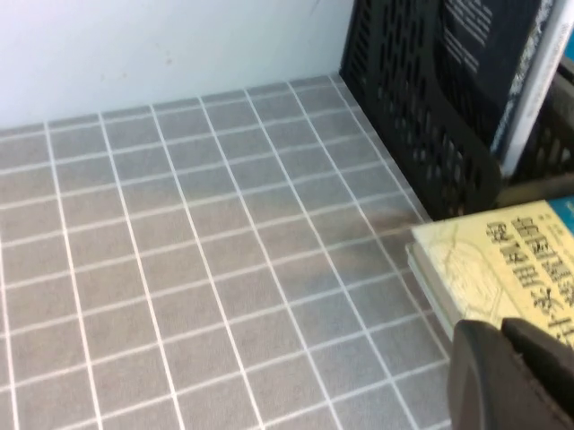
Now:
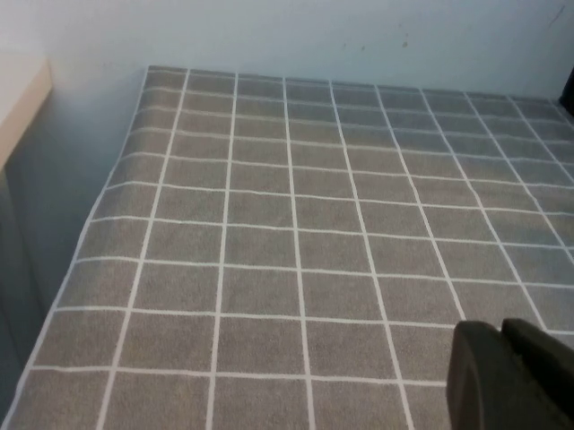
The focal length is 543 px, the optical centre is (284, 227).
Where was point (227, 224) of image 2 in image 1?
[15, 384]
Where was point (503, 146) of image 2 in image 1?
[286, 164]
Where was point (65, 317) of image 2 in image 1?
out of view
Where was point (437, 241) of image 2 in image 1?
[230, 324]
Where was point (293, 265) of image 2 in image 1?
[92, 415]
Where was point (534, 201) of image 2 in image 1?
[317, 235]
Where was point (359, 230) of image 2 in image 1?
[154, 339]
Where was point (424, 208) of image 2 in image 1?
[216, 283]
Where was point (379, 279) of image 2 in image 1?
[179, 397]
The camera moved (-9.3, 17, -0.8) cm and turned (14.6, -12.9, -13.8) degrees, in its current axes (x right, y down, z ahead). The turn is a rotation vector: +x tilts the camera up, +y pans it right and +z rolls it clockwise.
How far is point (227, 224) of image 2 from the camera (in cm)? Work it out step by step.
In image 1: (15, 384)
Lens distortion: small
Without the rotation = (15, 384) rotated by (-14.6, 12.9, 13.8) degrees = (91, 467)
Shift in y = 467 - 224 = 243 px
Pixels from centre = 467 - 227 = 240 px
Depth = (focal length * move down - pixels from centre * move ahead) / shift = (543 * 17 - 240 * (-0.8)) / 243 = (9231 - (-192)) / 243 = 9423 / 243 = 38.8 cm
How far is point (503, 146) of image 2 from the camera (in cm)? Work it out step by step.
In image 1: (286, 164)
Lens distortion: small
Without the rotation = (286, 164) rotated by (-14.6, 12.9, 13.8) degrees = (409, 320)
Shift in y = 320 - 146 = 174 px
Pixels from centre = 320 - 227 = 93 px
Depth = (focal length * move down - pixels from centre * move ahead) / shift = (543 * 17 - 93 * (-0.8)) / 174 = (9231 - (-74.4)) / 174 = 9305.4 / 174 = 53.5 cm
